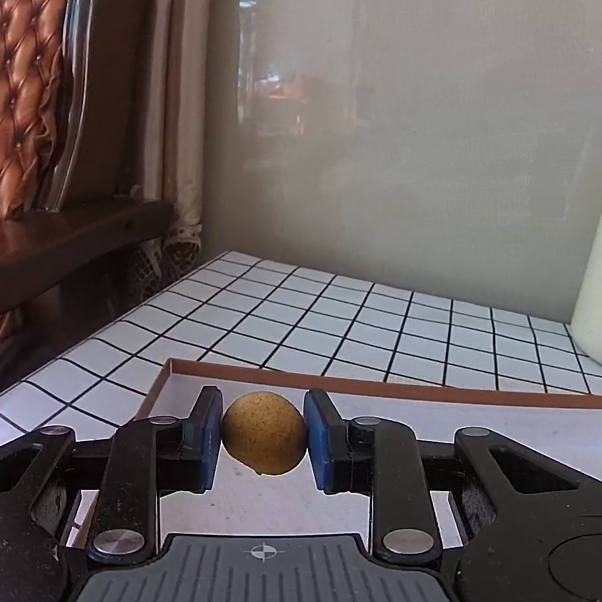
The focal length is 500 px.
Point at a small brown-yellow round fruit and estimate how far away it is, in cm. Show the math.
Pixel: (262, 430)
Edges: (244, 463), (286, 400)
Span in pixels = √((286 − 244)² + (463 − 400)²) = 76 px
Actual span ≈ 2.1 cm
Depth = focal length × actual span / span in pixels = 500 × 2.1 / 76 = 13.8 cm
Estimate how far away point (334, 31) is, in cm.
54.3
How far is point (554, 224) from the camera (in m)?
0.51
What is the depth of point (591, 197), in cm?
48.0
